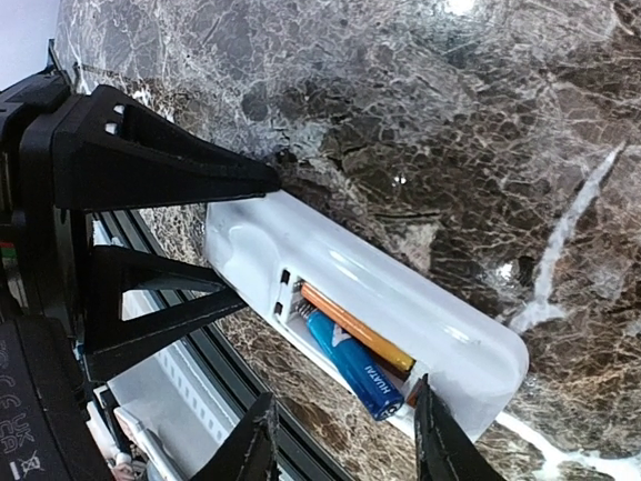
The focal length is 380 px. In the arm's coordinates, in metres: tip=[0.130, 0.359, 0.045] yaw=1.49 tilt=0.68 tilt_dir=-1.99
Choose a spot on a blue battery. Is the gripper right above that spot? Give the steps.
Blue battery: pixel (363, 376)
Where the gripper would land: (365, 391)
Error right in the picture: about -0.002 m
Error up in the picture: about 0.004 m
Picture right, in the arm's axes = (cos(yaw), sin(yaw)) = (cos(1.49), sin(1.49)) = (0.081, 0.997)
Picture up, in the arm's axes = (-sin(yaw), cos(yaw)) = (-0.997, 0.081)
Move = error right * picture right + error up * picture up = -0.002 * (0.081, 0.997) + 0.004 * (-0.997, 0.081) = (-0.004, -0.002) m
New position = tip + move = (0.130, 0.359) + (-0.004, -0.002) = (0.126, 0.357) m
Length of the move = sqrt((-0.004)^2 + (-0.002)^2) = 0.004 m
Lined up (within 0.02 m)? 0.004 < 0.02, so yes
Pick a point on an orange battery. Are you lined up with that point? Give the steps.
Orange battery: pixel (347, 320)
Where the gripper would land: (365, 391)
Error right in the picture: about -0.012 m
Error up in the picture: about 0.017 m
Picture right, in the arm's axes = (cos(yaw), sin(yaw)) = (cos(1.49), sin(1.49)) = (0.081, 0.997)
Picture up, in the arm's axes = (-sin(yaw), cos(yaw)) = (-0.997, 0.081)
Move = error right * picture right + error up * picture up = -0.012 * (0.081, 0.997) + 0.017 * (-0.997, 0.081) = (-0.018, -0.011) m
New position = tip + move = (0.130, 0.359) + (-0.018, -0.011) = (0.112, 0.348) m
Length of the move = sqrt((-0.018)^2 + (-0.011)^2) = 0.021 m
Lined up (within 0.02 m)? 0.021 >= 0.02, so no
